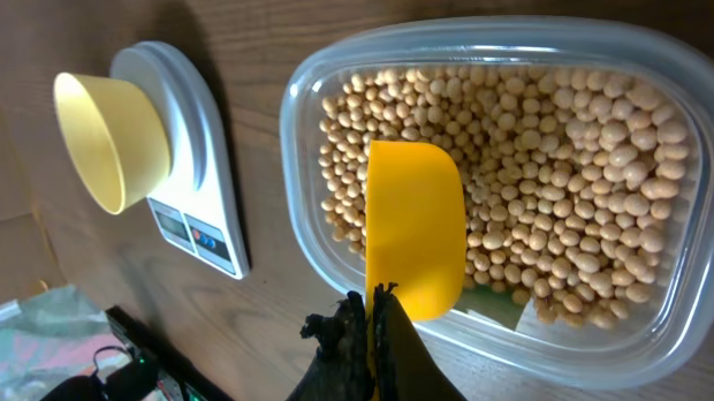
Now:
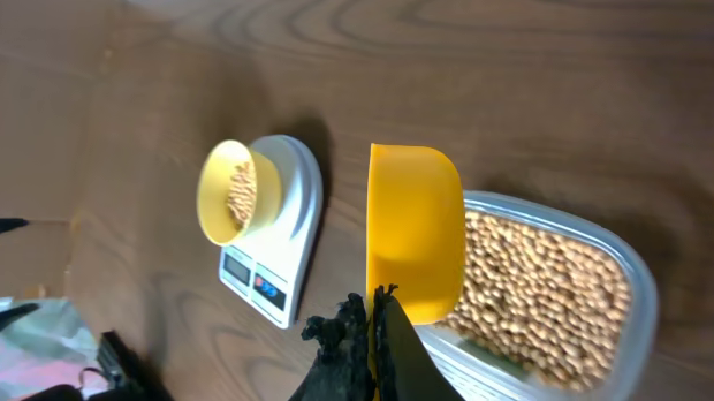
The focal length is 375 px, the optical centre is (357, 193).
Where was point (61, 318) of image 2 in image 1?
[79, 300]
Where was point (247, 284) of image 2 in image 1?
[188, 239]
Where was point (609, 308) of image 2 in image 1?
[647, 178]
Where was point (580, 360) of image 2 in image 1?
[603, 275]
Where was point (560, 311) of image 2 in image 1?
[558, 199]
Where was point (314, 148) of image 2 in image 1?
[187, 45]
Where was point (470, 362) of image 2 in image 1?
hidden
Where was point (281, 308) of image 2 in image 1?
[228, 259]
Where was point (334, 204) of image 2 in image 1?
[236, 116]
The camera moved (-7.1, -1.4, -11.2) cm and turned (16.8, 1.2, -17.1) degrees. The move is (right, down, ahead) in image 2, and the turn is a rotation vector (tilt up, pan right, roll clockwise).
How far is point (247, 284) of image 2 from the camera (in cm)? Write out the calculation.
In image 1: (188, 239)
Lens distortion: small
With the camera's turn undone = (188, 239) rotated by (-16.8, -1.2, 17.1) degrees = (144, 298)
Disparity in x = 144 − 247 = -103 px
Pixels from centre = 144 − 357 = -213 px
Depth = (focal length × move right − pixels from centre × move ahead) ÷ disparity = (375 × (-7.1) − (-213) × (-11.2)) ÷ (-103) = (-2662.5 − 2385.6) ÷ (-103) = -5048.1 ÷ (-103) = 49.0 cm
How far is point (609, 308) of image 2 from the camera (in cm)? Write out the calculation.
In image 1: (647, 178)
Lens distortion: small
With the camera's turn undone = (647, 178) rotated by (-16.8, -1.2, 17.1) degrees = (628, 379)
Disparity in y = 379 − 308 = 71 px
Pixels from centre = 379 − 193 = 186 px
Depth = (focal length × move down − pixels from centre × move ahead) ÷ disparity = (375 × (-1.4) − 186 × (-11.2)) ÷ 71 = (-525 − (-2083.2)) ÷ 71 = 1558.2 ÷ 71 = 21.9 cm
